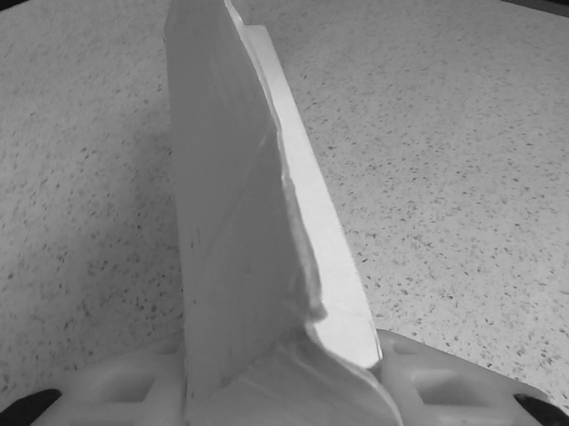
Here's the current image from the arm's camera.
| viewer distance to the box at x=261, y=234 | 2.4 inches |
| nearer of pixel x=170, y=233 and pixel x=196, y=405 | pixel x=196, y=405 |
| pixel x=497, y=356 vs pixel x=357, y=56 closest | pixel x=497, y=356 |
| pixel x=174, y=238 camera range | 9.5 inches |
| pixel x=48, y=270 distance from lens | 8.8 inches |
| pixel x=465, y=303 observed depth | 8.8 inches |
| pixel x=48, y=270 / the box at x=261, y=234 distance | 8.5 inches |
